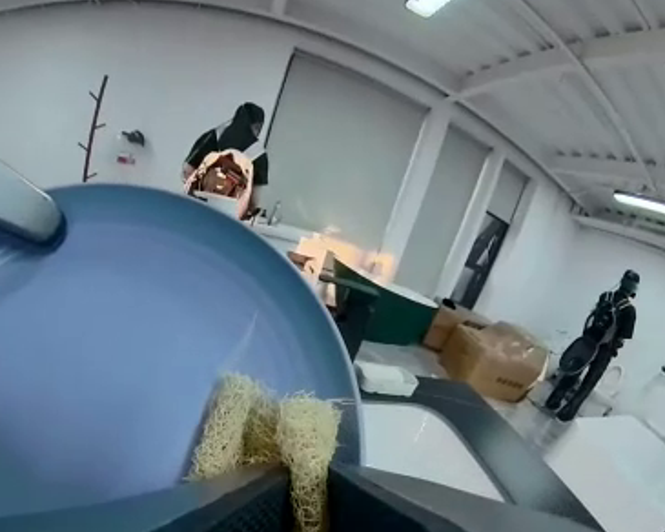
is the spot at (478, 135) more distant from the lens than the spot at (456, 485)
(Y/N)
Y
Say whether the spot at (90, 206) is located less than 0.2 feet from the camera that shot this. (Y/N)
N
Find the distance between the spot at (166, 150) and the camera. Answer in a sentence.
The camera is separated from the spot at (166, 150) by 7.5 feet.
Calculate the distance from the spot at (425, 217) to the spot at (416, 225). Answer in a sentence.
A straight line from the spot at (425, 217) to the spot at (416, 225) would be 0.5 feet long.
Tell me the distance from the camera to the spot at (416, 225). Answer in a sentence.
The spot at (416, 225) lies at roughly 10.6 feet from the camera.
